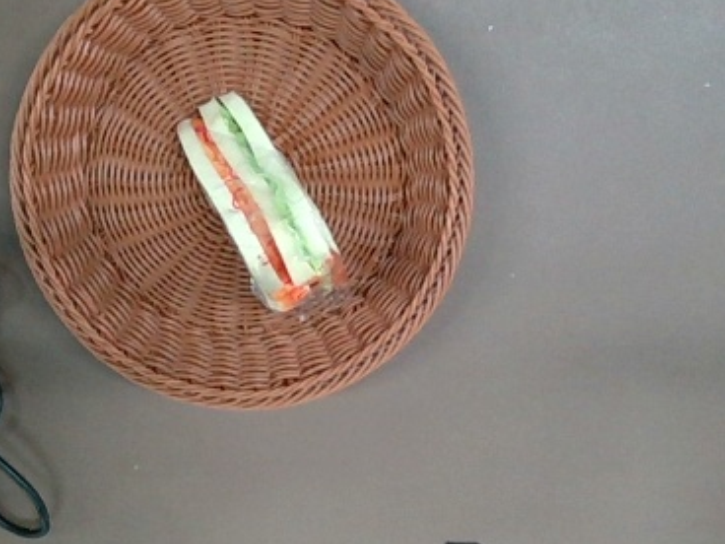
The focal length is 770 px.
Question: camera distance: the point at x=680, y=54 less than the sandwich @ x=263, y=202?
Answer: no

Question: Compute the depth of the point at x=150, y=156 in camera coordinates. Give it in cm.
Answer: Its depth is about 51.0 cm.

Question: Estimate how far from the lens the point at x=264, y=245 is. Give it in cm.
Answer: Estimated at 43.2 cm.

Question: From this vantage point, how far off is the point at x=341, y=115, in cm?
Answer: 51.1 cm from the camera.

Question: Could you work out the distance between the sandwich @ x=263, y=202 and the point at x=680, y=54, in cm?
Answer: I get 30.0 cm.

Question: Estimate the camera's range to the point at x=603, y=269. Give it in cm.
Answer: Close to 56.5 cm.

